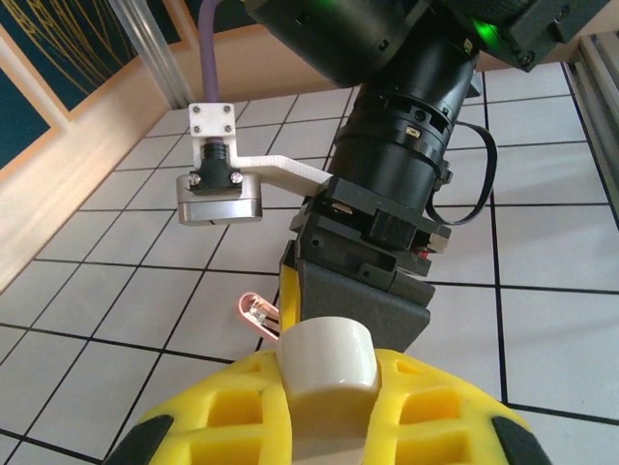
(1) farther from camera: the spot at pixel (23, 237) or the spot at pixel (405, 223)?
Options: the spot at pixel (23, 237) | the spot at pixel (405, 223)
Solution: the spot at pixel (23, 237)
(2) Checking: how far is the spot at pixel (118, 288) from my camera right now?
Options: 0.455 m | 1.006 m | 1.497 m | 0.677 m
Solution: 0.455 m
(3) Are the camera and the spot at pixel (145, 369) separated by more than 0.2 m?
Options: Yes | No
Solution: Yes
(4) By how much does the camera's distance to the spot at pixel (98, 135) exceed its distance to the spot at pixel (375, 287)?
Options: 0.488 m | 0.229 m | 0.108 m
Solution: 0.488 m
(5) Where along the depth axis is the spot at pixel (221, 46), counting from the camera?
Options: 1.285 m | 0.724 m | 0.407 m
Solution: 0.724 m
